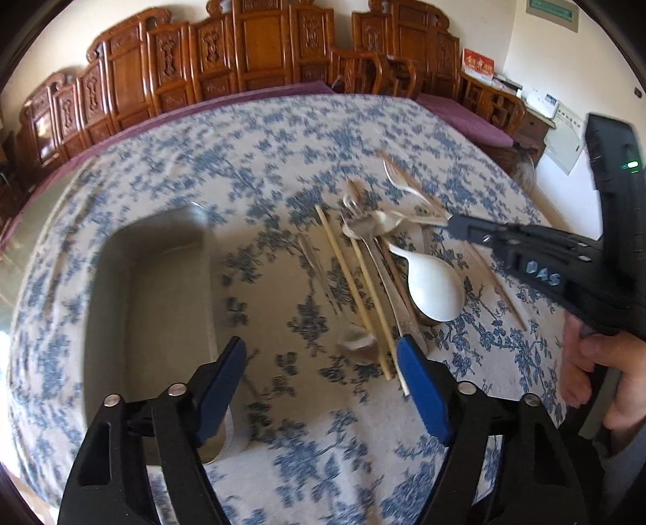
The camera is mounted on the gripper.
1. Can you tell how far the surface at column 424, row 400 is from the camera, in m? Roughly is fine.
approximately 0.08 meters
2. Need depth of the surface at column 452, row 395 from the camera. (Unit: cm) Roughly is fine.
approximately 7 centimeters
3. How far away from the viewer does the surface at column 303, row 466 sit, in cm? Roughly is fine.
approximately 14 centimeters
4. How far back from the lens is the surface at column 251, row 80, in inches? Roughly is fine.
approximately 35 inches
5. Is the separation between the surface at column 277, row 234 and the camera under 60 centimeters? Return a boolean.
true
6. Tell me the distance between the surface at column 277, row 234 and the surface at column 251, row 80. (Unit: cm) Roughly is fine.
approximately 114 centimeters
